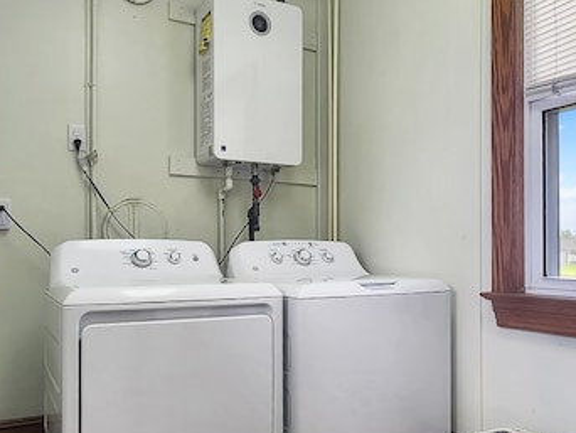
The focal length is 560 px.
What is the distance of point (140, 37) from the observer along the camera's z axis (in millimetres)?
2549

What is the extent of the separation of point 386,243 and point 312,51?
1.16m

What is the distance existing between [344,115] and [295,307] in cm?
135

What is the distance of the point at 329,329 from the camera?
1.78 m

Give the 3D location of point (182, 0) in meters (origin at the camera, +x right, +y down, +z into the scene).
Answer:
(-0.48, -0.98, 2.65)

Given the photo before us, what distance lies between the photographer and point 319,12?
2995mm

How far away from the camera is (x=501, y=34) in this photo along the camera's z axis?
6.34 ft

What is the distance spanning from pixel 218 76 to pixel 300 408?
143cm

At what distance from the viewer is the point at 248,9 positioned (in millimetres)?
2484

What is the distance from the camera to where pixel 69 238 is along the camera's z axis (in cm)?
235

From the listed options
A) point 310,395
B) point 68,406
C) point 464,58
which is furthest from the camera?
point 464,58

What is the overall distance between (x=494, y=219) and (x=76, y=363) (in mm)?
1403

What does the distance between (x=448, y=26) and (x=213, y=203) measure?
1271 millimetres

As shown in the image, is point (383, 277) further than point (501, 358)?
Yes

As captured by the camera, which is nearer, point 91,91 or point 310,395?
point 310,395

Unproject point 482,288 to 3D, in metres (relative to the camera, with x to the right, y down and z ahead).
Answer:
(0.71, 0.26, 1.98)

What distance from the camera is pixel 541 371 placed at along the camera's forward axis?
1759mm

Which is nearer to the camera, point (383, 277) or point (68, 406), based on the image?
point (68, 406)

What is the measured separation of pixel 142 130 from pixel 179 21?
1.77ft

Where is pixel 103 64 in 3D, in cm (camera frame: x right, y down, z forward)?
(-78, -64, 247)

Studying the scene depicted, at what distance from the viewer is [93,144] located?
7.92 ft

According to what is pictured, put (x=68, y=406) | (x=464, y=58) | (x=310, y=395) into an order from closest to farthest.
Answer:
(x=68, y=406), (x=310, y=395), (x=464, y=58)

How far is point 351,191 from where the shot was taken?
2.74 m
